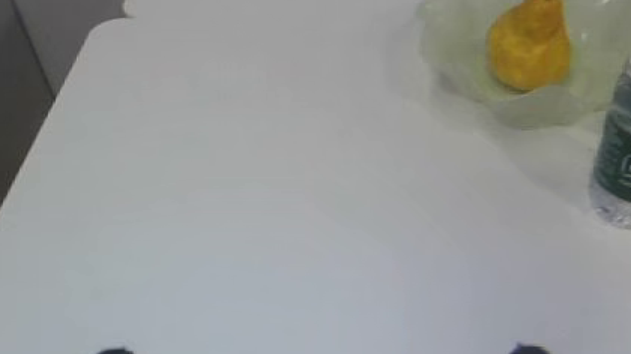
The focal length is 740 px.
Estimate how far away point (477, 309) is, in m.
0.479
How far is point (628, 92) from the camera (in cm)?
46.1
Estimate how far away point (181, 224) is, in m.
0.552
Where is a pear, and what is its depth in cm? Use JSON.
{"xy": [526, 42], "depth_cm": 60.1}
